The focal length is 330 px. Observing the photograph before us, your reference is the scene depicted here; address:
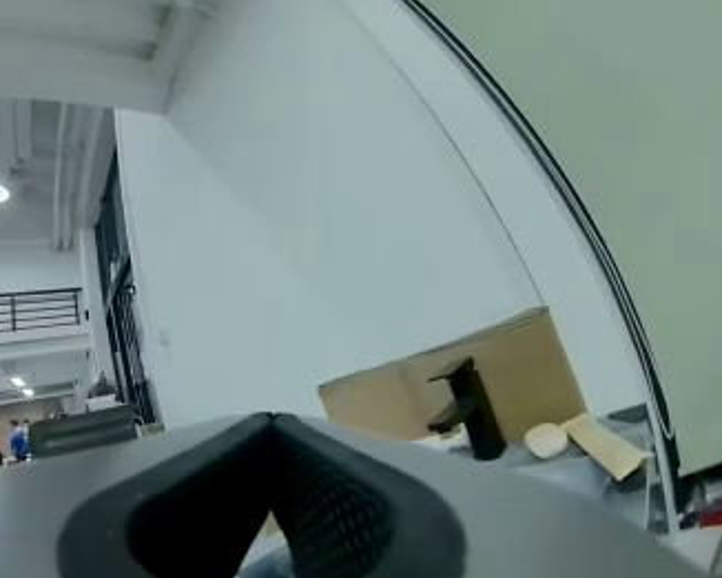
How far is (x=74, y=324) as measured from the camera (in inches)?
181.61

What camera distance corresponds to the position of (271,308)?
107.5cm

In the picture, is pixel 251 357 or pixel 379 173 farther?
pixel 251 357

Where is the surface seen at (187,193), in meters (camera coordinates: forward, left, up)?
(1.454, 0.845, 0.469)

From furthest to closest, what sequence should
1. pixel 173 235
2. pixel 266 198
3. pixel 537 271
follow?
1. pixel 173 235
2. pixel 266 198
3. pixel 537 271

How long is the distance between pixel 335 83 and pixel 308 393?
88.6cm

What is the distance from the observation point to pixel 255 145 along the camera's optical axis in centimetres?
105.0

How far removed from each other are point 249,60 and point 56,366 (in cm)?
628.8

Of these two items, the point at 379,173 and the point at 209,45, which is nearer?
the point at 379,173

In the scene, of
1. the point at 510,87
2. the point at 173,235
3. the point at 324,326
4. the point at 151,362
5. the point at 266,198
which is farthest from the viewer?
the point at 151,362

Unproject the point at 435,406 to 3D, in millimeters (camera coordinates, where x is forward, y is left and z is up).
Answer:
(684, -154, -237)

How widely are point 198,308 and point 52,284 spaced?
5658 millimetres

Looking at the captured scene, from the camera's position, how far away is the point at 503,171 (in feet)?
1.84

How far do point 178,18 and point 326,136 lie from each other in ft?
4.02

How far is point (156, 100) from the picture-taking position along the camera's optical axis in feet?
4.88

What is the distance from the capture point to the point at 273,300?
1060mm

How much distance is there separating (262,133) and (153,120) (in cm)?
138.4

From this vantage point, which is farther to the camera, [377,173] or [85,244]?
[85,244]

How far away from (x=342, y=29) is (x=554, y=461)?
1033 millimetres

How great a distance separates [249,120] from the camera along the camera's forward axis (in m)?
1.06

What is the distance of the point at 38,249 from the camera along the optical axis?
14.423 feet

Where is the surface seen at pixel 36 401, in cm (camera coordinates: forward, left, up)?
(388.9, 526.5, -209.6)

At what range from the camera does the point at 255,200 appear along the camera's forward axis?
107.8 cm
